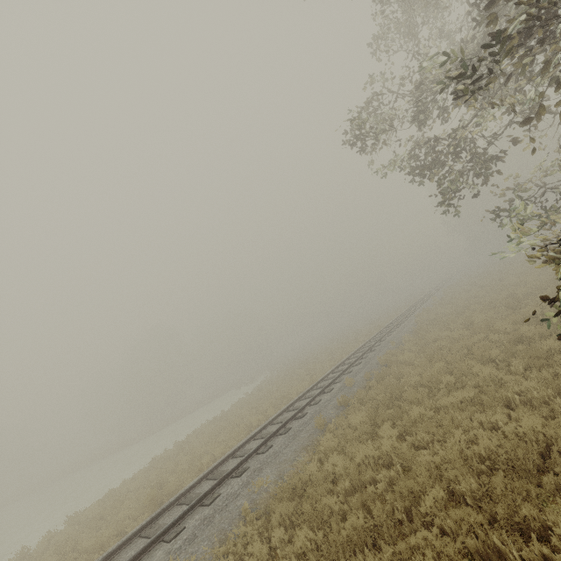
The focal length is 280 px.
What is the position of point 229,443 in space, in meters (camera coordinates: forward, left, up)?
(14.42, 2.64, -8.41)

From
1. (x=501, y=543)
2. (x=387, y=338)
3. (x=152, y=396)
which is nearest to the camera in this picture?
(x=501, y=543)

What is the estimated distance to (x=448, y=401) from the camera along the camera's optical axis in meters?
8.18

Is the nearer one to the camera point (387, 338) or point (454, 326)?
point (454, 326)

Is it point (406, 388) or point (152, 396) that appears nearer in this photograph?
point (406, 388)

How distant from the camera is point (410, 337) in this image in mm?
19156

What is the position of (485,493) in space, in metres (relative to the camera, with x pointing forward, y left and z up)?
(4.81, -3.51, -3.65)

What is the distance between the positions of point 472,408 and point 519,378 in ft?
4.62

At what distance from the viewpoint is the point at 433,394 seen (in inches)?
370

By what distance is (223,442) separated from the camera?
51.4ft

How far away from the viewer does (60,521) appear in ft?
63.3

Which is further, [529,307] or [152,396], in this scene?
[152,396]

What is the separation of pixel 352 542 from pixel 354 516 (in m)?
0.35

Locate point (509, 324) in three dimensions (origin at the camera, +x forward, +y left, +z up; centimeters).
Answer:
(1133, -926, -179)

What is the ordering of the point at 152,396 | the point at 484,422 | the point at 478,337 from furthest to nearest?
1. the point at 152,396
2. the point at 478,337
3. the point at 484,422

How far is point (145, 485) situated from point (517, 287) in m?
24.4

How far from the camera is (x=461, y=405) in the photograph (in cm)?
763

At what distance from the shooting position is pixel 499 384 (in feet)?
26.2
